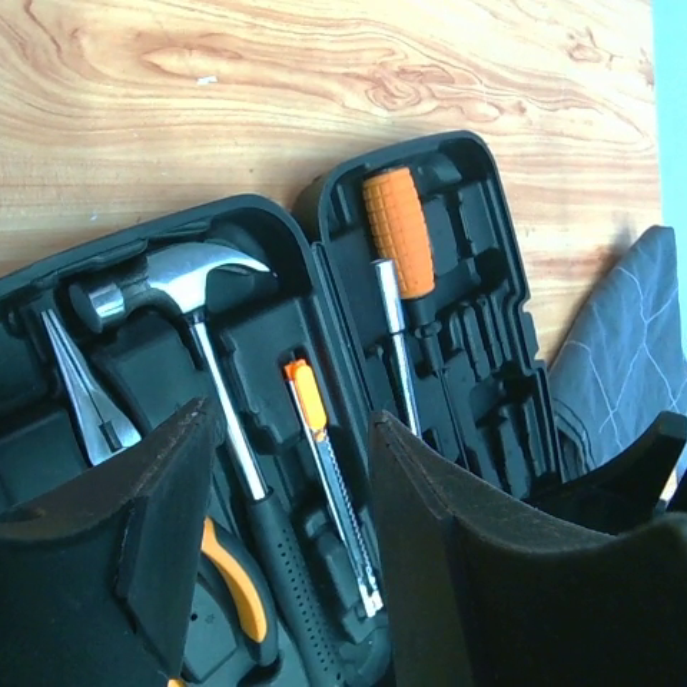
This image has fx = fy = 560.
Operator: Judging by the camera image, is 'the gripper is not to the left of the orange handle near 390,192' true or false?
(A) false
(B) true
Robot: A
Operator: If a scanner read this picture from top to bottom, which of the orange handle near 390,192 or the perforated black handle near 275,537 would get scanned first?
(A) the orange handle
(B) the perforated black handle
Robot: A
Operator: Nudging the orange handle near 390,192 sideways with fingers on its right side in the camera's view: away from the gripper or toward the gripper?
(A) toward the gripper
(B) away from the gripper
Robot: A
